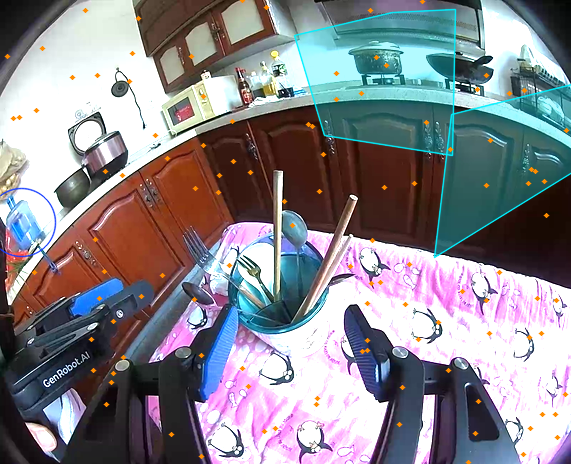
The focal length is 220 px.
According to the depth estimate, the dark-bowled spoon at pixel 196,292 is 21.3cm from the camera.
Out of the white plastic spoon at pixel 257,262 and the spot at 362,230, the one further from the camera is the spot at 362,230.
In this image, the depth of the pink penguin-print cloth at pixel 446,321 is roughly 25.6cm.
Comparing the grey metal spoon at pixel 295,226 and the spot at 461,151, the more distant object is the spot at 461,151.
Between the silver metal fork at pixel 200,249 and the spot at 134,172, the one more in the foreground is the silver metal fork at pixel 200,249.
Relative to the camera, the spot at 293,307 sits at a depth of 26.6cm.
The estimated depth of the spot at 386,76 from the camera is 68.2cm.
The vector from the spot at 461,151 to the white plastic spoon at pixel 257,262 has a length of 83.1cm.
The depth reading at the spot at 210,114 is 114.6cm.
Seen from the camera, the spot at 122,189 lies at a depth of 79.2cm.
